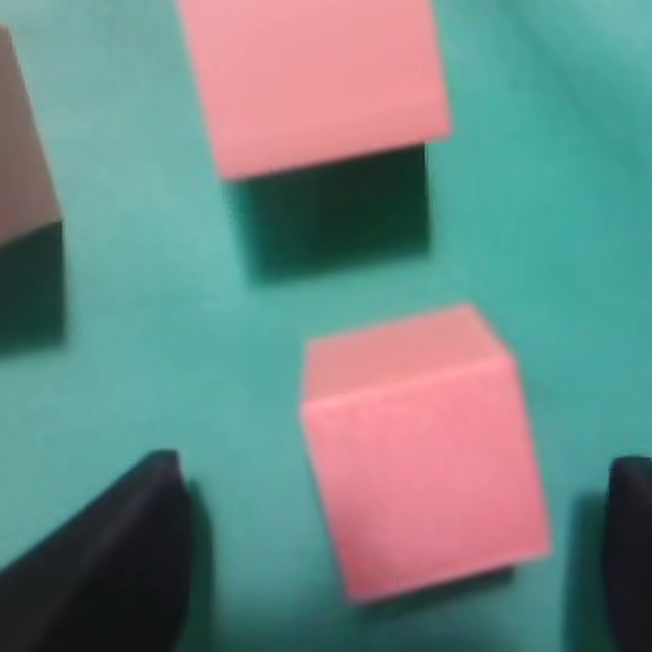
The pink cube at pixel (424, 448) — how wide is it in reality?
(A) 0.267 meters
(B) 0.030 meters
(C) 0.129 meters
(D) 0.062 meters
B
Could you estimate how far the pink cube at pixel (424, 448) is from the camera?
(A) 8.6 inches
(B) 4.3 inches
B
